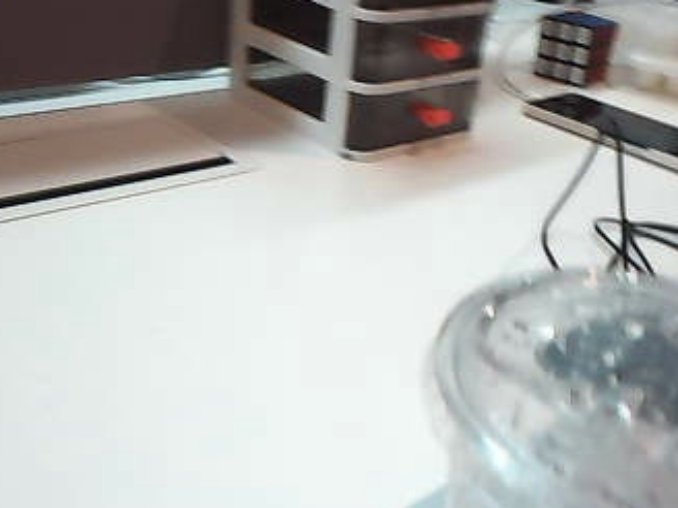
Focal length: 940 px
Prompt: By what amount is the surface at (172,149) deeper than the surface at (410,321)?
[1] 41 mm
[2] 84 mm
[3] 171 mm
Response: 3

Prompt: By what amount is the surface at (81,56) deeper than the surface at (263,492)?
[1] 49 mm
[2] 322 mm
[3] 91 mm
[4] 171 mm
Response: 2

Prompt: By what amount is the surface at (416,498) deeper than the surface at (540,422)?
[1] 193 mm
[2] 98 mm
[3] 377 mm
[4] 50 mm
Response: 1

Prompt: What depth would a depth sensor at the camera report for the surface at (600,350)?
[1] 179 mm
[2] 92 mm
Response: 1

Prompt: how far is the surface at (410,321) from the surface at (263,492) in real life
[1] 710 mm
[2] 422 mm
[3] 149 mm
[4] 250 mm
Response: 3

